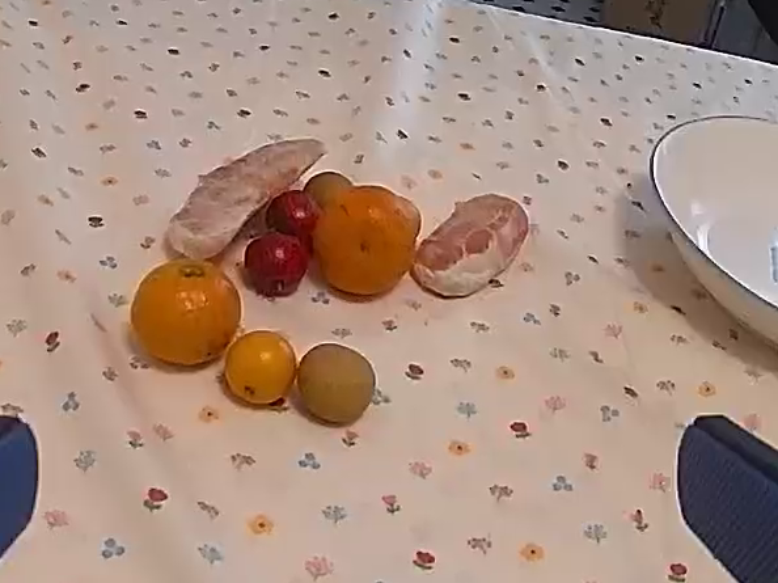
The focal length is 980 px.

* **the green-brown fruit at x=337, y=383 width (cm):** 3
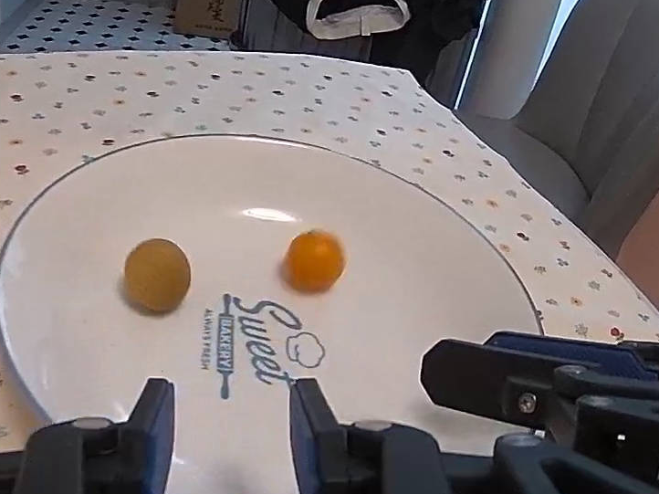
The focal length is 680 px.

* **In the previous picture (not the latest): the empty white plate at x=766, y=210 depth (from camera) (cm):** 50
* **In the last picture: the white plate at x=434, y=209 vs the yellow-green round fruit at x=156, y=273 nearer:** yellow-green round fruit
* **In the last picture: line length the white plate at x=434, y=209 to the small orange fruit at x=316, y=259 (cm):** 7
